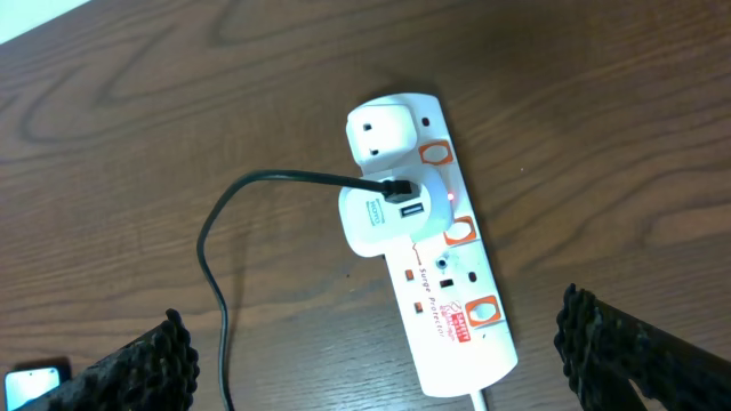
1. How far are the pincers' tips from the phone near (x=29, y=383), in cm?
43.4
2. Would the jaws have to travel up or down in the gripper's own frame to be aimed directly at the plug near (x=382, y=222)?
down
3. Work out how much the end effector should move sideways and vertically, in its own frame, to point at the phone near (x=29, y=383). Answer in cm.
32.1 to the left; 23.2 down
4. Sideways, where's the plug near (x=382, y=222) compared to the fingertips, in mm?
11 to the right
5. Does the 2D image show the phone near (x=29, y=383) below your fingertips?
yes
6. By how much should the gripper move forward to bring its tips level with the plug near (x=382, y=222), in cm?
13.2
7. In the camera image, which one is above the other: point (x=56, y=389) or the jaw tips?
the jaw tips
